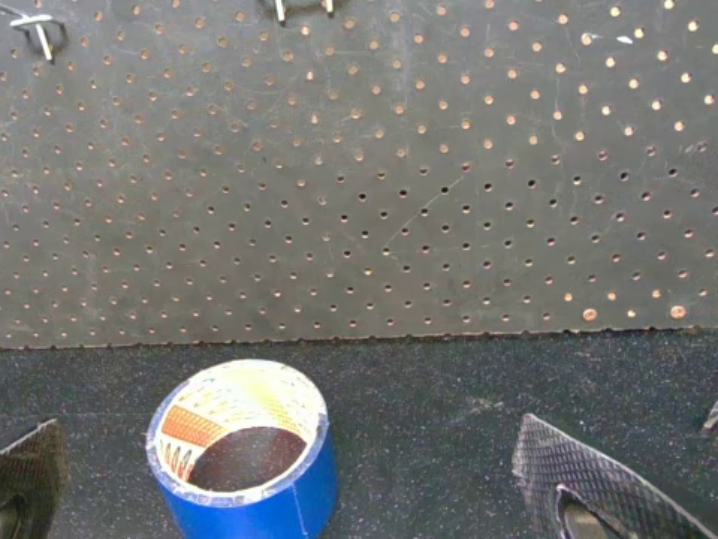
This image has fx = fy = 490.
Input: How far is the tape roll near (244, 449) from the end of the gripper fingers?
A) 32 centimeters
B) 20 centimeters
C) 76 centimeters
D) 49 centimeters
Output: B) 20 centimeters
